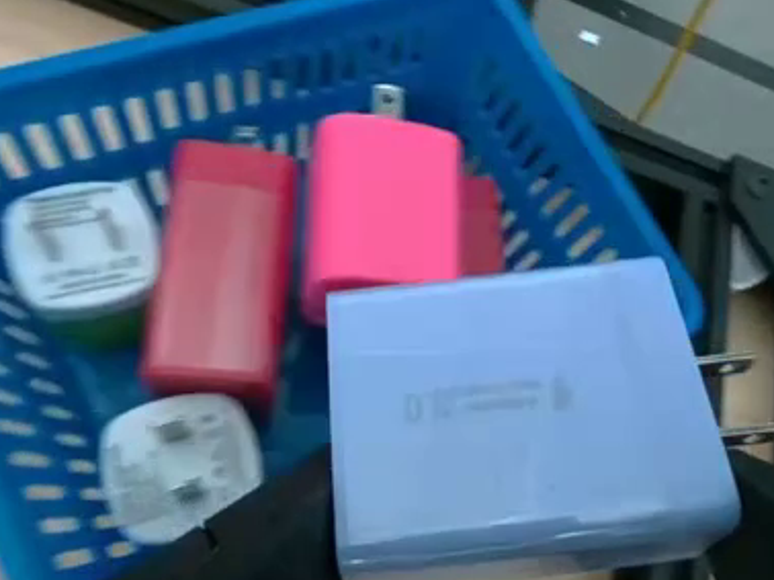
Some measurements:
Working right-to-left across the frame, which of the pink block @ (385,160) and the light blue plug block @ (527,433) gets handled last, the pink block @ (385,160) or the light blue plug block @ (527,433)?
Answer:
The pink block
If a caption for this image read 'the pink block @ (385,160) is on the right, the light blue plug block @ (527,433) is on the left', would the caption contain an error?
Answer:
Yes
